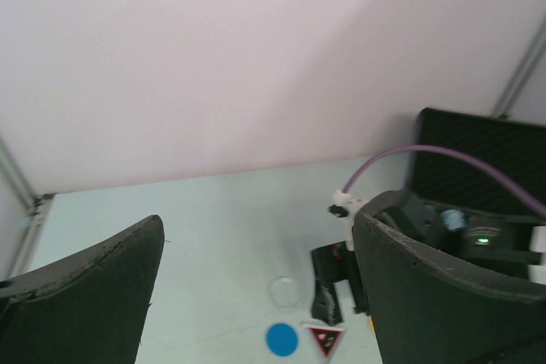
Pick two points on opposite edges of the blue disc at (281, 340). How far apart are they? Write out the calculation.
Actual span ≈ 4.9 cm
Opposite edges: (266, 340), (297, 340)
Apparent span = 297 - 266 = 31 px
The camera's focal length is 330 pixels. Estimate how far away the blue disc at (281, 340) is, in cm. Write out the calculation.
Depth = focal length · actual span / apparent span = 330 · 4.9 / 31 = 52.2 cm
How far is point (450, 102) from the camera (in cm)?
81.8
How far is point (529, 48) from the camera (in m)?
0.75
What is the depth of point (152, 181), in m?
0.79
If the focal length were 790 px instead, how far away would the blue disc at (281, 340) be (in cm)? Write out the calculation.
Depth = focal length · actual span / apparent span = 790 · 4.9 / 31 = 124.9 cm
